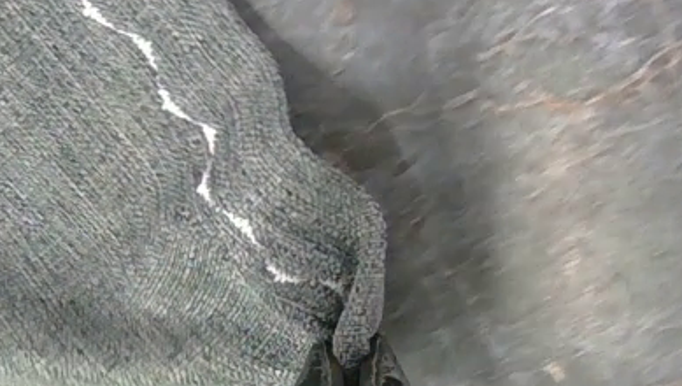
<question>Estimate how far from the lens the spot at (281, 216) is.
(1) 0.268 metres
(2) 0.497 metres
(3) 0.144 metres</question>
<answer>3</answer>
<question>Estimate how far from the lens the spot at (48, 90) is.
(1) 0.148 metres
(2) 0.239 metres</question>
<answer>1</answer>
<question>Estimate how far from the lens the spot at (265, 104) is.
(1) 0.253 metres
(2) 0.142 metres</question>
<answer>2</answer>
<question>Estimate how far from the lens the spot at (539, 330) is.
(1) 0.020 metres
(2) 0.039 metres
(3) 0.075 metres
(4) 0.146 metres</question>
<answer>4</answer>
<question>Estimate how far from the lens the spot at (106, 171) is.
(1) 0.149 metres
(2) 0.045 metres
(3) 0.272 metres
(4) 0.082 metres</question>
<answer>1</answer>
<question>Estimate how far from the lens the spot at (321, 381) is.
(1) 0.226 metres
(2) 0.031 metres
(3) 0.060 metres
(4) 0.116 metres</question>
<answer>4</answer>
